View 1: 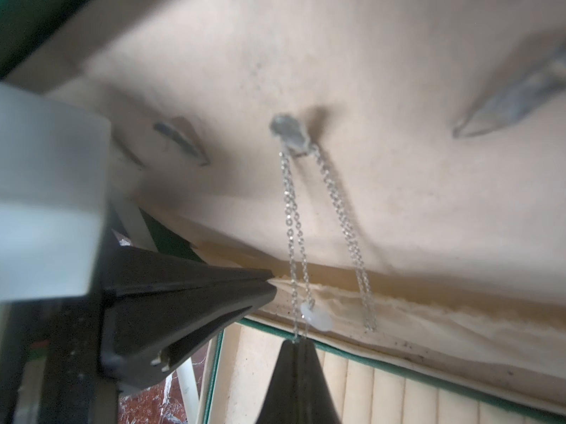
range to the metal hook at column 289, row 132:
63mm
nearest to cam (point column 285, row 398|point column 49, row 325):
Point column 285, row 398
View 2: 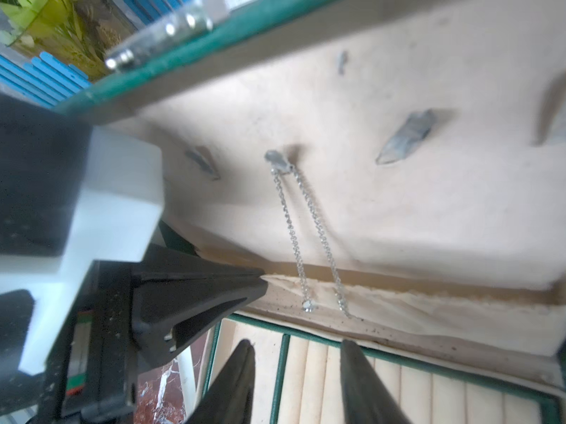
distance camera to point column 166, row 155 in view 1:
92mm
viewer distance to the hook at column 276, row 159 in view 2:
92mm
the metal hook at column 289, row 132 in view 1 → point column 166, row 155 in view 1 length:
54mm
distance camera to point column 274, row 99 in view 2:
77mm
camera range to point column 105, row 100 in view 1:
78mm
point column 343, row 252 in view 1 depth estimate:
107mm
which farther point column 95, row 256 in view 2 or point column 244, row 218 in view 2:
Point column 244, row 218 in view 2
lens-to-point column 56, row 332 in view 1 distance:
88mm
